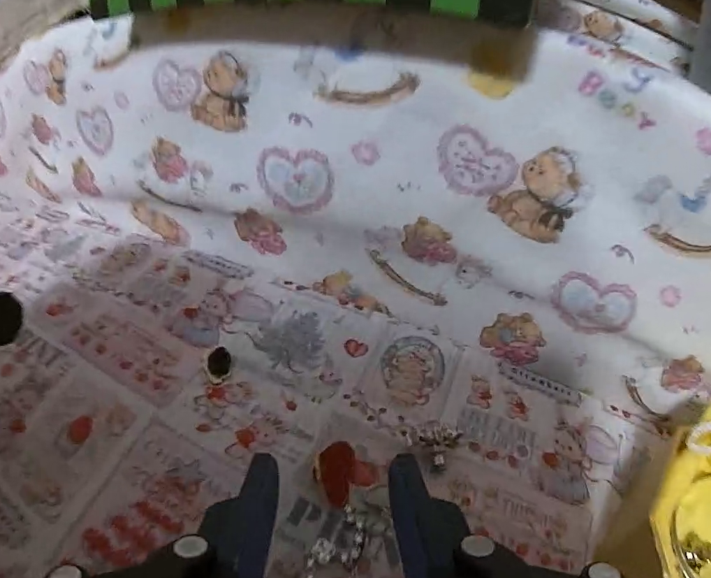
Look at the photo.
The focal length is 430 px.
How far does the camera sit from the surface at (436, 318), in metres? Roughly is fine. Maybe 0.20 m.
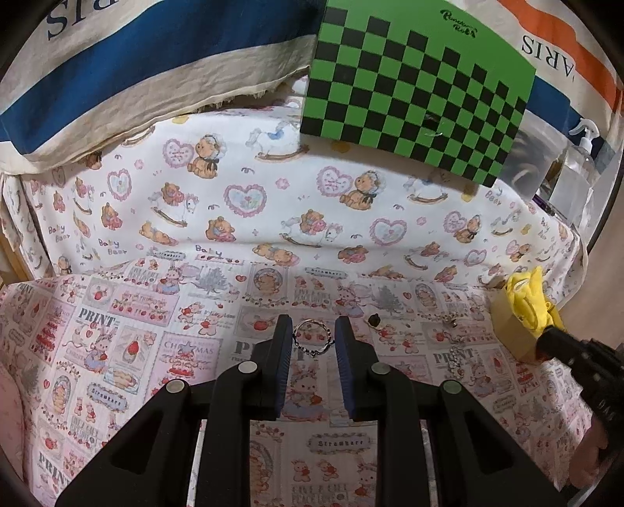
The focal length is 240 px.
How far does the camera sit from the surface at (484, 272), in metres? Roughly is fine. Maybe 0.26 m.
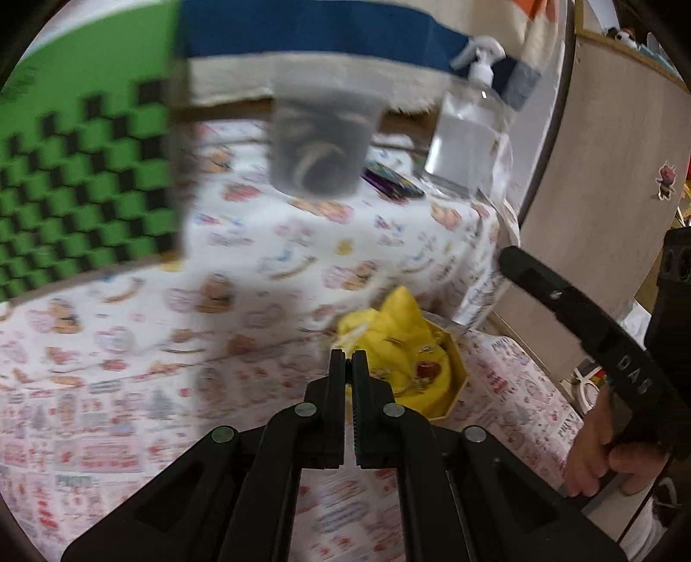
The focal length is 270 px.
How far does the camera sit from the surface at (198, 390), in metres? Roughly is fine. Maybe 0.20 m.
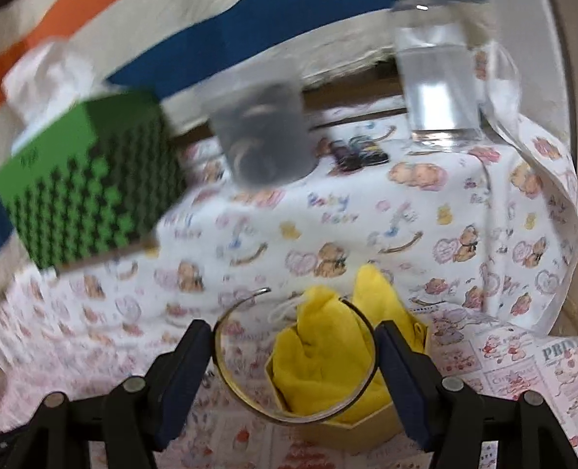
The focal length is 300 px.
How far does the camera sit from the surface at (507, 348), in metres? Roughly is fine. Maybe 0.19 m.
